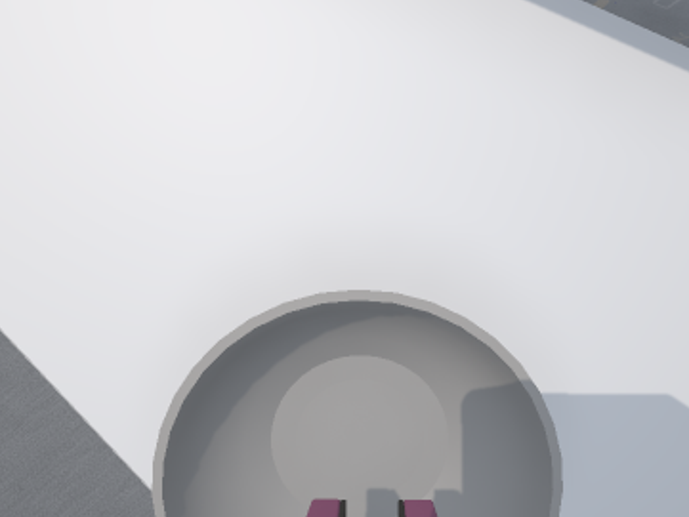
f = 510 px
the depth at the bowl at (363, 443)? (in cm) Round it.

roughly 18 cm

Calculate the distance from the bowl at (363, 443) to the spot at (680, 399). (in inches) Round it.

roughly 5 in

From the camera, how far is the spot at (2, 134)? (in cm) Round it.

roughly 19 cm

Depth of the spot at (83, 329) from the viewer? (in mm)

roughly 191 mm

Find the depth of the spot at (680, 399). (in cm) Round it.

roughly 18 cm

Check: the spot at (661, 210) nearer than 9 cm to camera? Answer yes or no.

no

